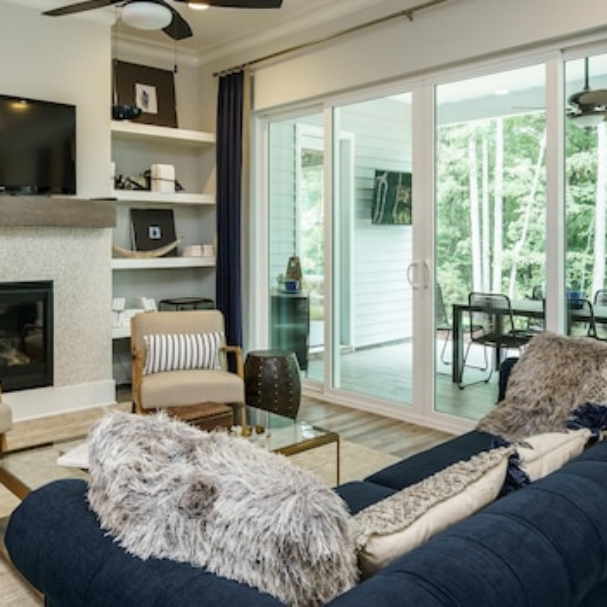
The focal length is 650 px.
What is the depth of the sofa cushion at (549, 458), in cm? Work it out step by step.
Edges: (520, 464), (590, 433)
True size ≈ 19.9 cm
Size in pixels = √((590 − 520)² + (464 − 433)²) = 77 px
Depth = focal length × true size ÷ size in pixels = 650 × 19.9 ÷ 77 = 168.0 cm
